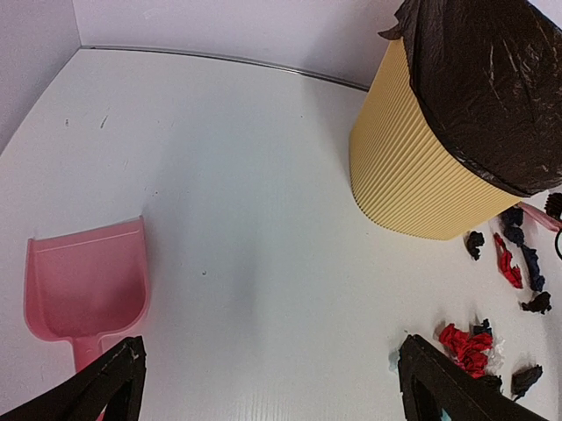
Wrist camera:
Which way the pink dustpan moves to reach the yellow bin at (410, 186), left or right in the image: right.
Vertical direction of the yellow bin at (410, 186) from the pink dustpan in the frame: up
